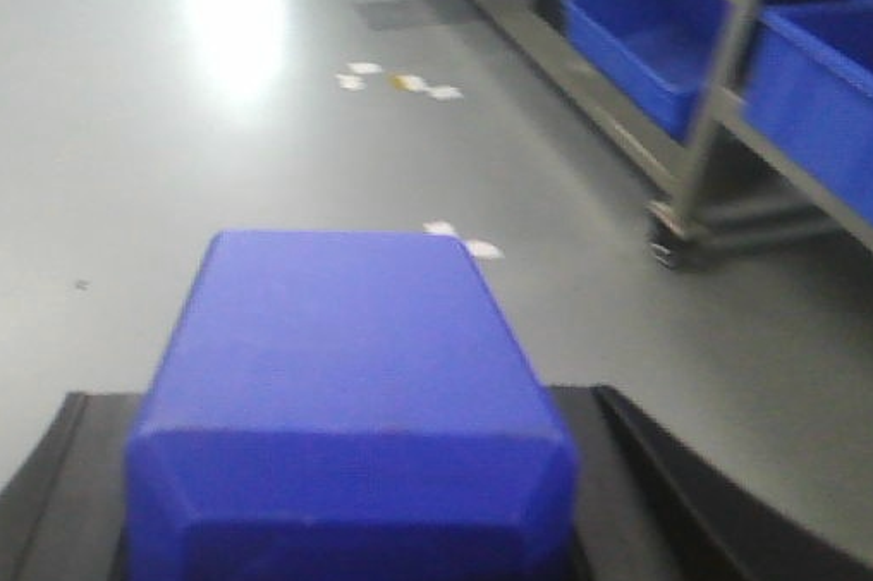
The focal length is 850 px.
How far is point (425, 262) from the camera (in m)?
0.13
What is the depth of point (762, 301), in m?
1.53
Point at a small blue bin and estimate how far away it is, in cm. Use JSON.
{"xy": [647, 24], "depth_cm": 190.1}
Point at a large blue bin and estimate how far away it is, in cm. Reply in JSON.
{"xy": [349, 446], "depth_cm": 8.4}
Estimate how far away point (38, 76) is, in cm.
201.4
